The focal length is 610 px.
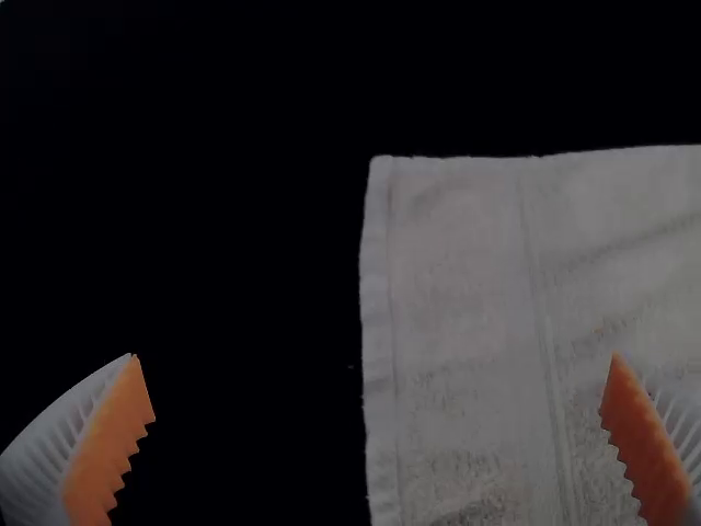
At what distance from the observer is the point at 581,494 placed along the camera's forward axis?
23.2 cm

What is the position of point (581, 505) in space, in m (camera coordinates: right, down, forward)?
(0.086, 0.100, 0.229)

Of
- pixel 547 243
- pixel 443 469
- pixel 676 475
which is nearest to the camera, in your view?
pixel 676 475

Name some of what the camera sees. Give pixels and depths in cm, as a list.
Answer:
- towel (472, 329): 27.5 cm

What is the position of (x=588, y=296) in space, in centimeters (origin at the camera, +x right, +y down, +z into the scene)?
(10.1, 1.1, 27.9)

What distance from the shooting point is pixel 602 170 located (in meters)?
0.32

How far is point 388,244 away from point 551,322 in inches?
3.49

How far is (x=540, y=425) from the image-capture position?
24.8 centimetres

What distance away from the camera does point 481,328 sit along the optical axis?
275 millimetres

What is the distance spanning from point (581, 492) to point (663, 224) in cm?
15.5

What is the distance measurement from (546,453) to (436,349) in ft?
0.23

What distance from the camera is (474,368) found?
0.867 ft

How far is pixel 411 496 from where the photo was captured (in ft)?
0.77

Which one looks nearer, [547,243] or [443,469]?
[443,469]

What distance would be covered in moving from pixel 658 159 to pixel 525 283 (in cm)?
12.7

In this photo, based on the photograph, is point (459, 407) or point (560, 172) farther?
point (560, 172)

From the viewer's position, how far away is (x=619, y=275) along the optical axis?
28.4cm

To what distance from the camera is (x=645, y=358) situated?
0.857 ft
